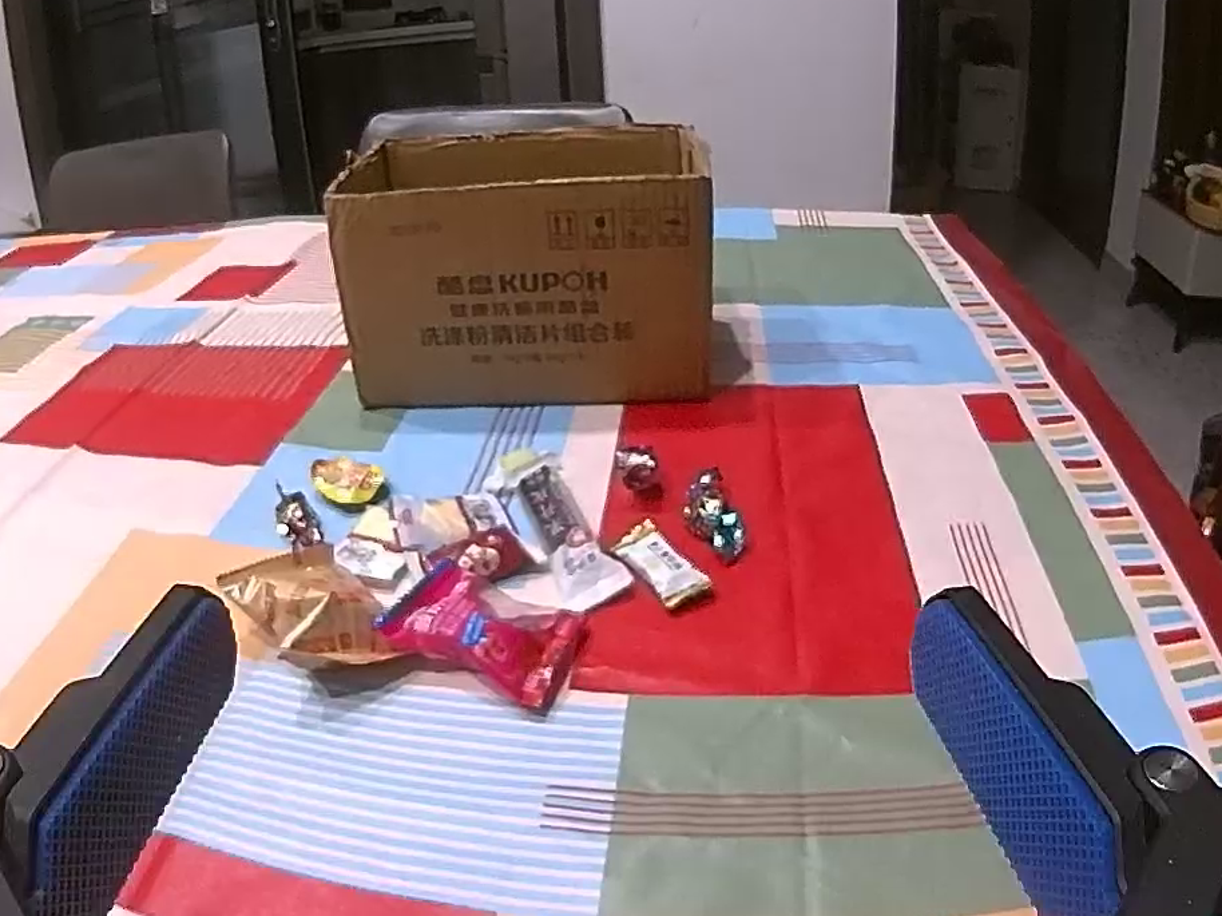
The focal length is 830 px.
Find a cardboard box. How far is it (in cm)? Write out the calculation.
Location: (543, 265)
Opposite edges: (338, 278), (710, 259)
Apparent span = sqrt((710 - 338)^2 + (278 - 259)^2) = 372 px
Physical span ≈ 22.8 cm
Depth = focal length * physical span / apparent span = 830 * 22.8 / 372 = 50.9 cm
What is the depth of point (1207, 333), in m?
2.060
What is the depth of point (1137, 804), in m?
0.056
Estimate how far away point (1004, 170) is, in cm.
337.7
